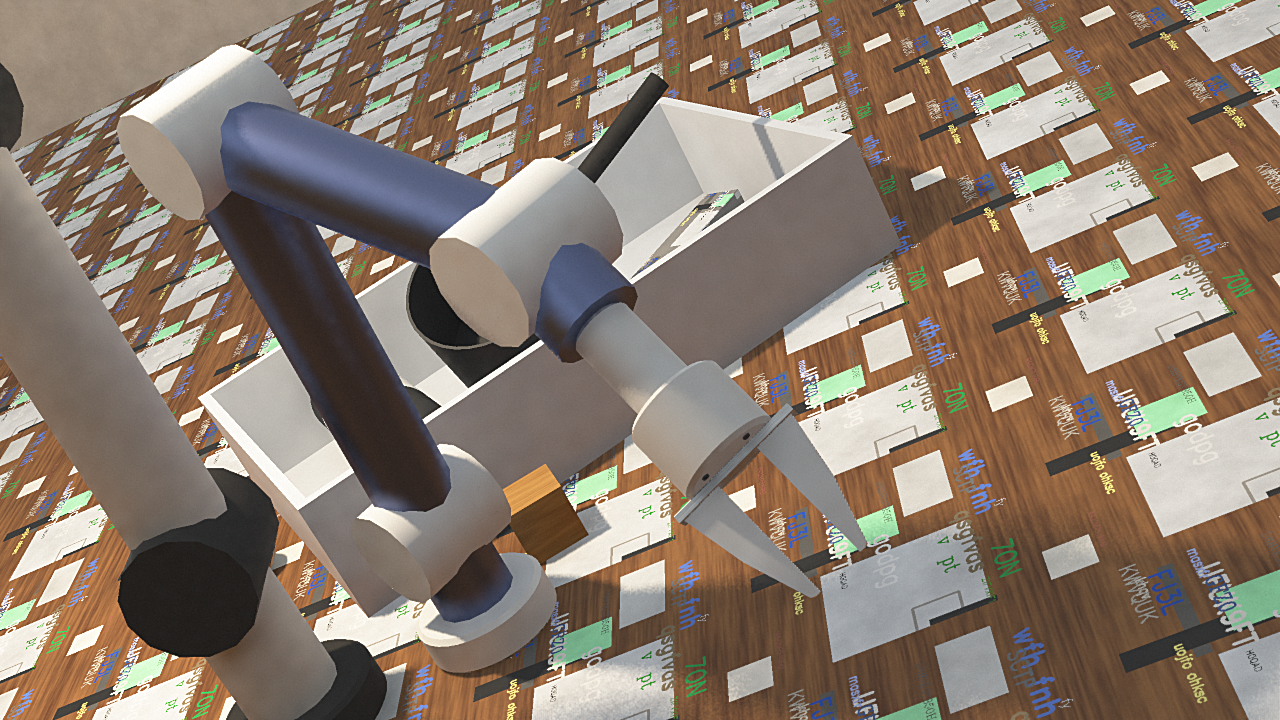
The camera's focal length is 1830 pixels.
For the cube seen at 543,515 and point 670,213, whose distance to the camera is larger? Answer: Comparing point 670,213 and the cube seen at 543,515, the more distant object is point 670,213.
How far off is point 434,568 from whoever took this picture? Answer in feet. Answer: Along the camera's viewing axis, point 434,568 is 4.5 feet out.
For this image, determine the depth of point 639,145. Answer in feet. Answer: The depth at point 639,145 is 6.6 feet.
